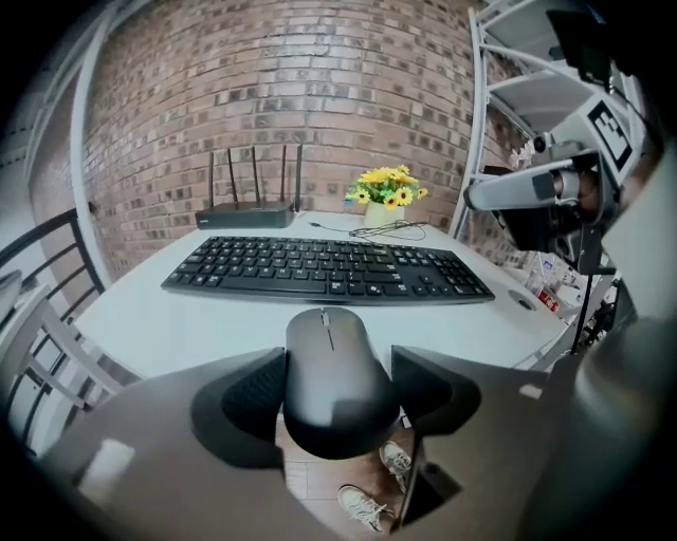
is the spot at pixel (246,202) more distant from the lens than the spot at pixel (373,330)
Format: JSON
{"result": true}
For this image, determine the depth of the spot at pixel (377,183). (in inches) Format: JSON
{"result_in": 13.5}
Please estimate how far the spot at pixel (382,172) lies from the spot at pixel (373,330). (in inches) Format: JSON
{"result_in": 14.0}
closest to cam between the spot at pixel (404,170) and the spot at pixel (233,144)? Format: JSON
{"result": "spot at pixel (404,170)"}
